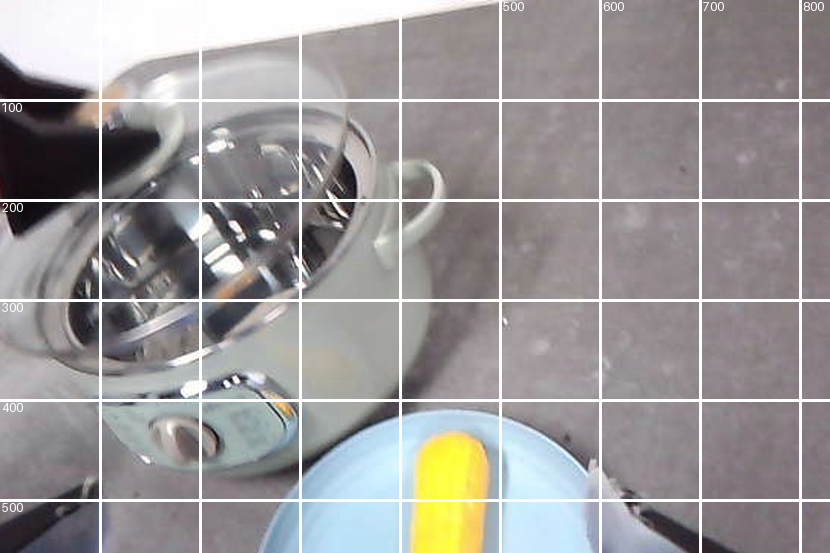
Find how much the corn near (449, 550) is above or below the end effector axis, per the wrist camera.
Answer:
Down 14 cm.
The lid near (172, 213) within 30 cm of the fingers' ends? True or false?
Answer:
False.
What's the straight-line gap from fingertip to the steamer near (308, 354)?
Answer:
25 cm.
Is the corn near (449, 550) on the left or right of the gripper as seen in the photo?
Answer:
Right.
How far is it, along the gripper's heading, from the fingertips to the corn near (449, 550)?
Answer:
17 cm.
